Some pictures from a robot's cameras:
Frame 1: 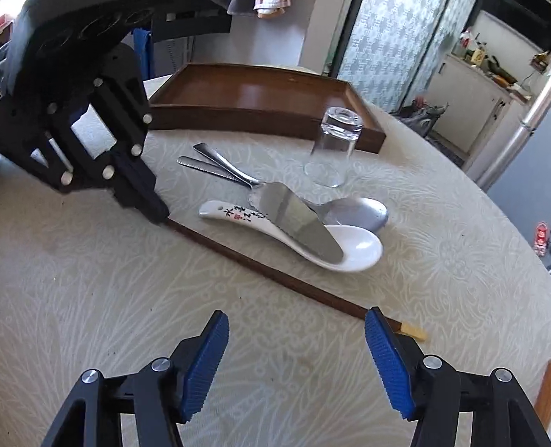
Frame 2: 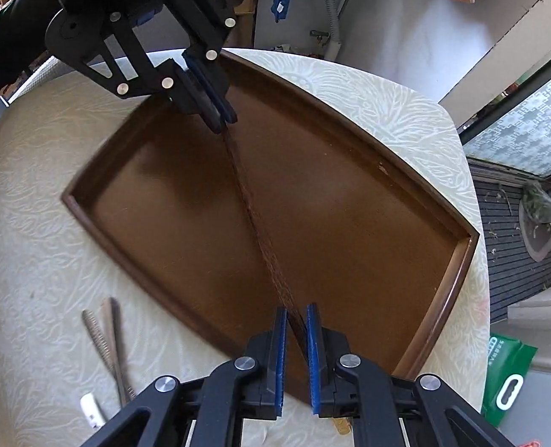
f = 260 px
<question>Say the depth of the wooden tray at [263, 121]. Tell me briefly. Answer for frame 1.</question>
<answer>Looks like 10.3 inches.</answer>
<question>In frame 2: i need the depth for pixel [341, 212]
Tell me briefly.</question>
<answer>Pixel [341, 212] sits about 6.9 inches away.</answer>
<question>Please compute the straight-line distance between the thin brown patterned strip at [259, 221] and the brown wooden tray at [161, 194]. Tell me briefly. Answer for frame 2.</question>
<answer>2.8 inches</answer>
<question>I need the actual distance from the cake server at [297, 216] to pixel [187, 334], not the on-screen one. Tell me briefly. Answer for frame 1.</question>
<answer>Estimated: 4.3 inches.</answer>
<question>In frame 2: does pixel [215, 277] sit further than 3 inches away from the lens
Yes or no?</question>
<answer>Yes</answer>
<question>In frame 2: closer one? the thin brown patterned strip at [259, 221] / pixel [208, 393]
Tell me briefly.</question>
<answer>Pretty sure it's pixel [208, 393].</answer>
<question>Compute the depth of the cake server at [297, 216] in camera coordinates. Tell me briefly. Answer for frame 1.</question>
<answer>That's 7.3 inches.</answer>
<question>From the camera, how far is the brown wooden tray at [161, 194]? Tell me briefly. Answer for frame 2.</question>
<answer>Close to 6.6 inches.</answer>
